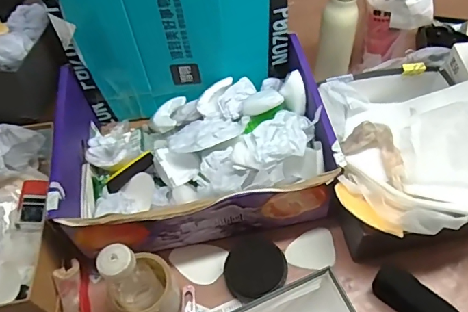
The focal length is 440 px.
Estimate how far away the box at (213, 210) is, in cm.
71.6
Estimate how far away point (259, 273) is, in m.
0.66
